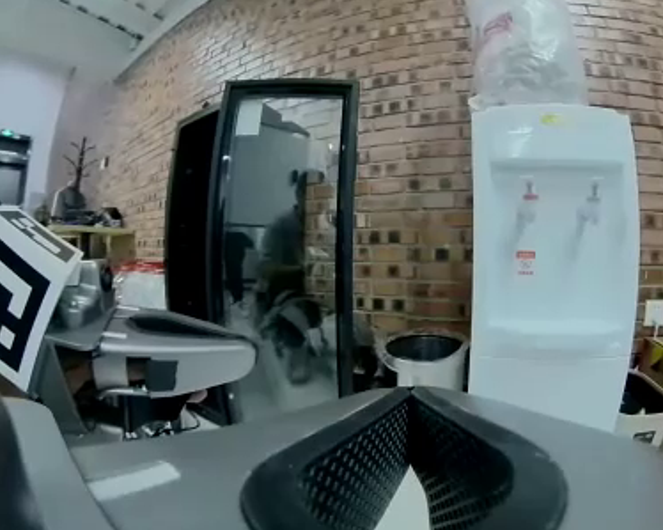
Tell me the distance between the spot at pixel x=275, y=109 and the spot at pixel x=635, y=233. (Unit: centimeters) 87.9 cm.
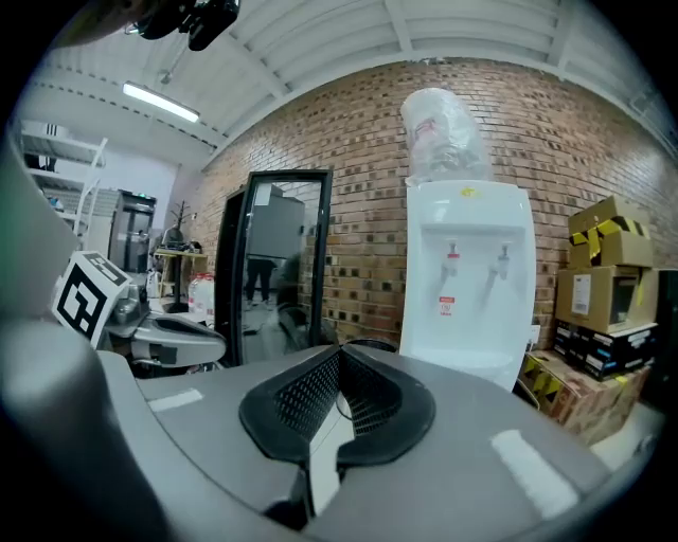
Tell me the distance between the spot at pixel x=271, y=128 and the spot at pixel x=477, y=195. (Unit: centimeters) 201.7 cm.
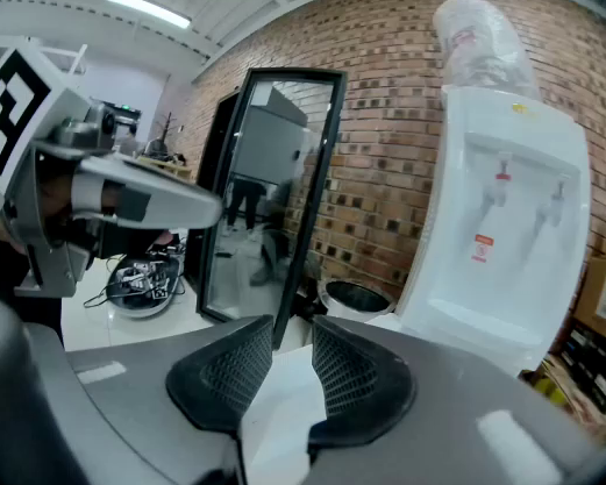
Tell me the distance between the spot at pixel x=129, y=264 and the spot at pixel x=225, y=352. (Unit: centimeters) 95.5 cm.
